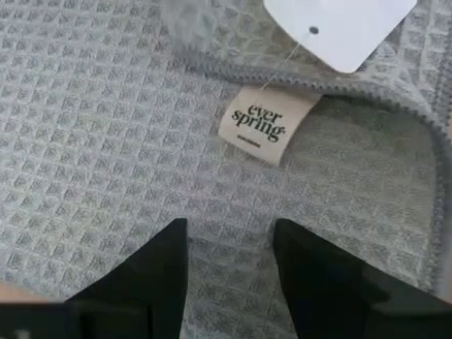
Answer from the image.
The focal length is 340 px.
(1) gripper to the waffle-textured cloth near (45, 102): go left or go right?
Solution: left
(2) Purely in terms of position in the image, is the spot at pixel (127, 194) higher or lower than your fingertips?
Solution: higher
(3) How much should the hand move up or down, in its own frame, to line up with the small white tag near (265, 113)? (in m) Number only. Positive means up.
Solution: 0.040
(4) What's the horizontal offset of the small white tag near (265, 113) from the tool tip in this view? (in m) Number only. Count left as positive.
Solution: -0.012
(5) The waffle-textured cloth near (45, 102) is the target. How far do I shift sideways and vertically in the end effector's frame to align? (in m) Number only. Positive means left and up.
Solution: [0.068, 0.041]
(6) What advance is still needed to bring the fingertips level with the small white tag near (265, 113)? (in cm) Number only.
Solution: 1.4
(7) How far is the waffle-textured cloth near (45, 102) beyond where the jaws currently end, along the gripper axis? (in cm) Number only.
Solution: 3.6
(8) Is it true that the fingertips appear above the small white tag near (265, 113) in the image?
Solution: no
